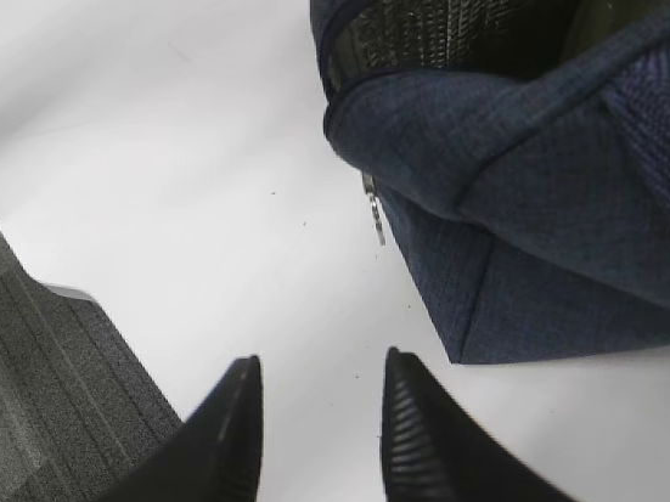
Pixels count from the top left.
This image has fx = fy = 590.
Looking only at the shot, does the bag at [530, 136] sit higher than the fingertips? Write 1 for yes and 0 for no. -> 1.
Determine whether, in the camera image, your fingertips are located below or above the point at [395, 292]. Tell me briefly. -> In the camera image, the fingertips are below the point at [395, 292].
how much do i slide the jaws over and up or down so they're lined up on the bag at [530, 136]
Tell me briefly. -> Slide 5.0 cm right and 4.4 cm up.
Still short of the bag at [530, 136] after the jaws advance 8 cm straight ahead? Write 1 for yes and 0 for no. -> 0
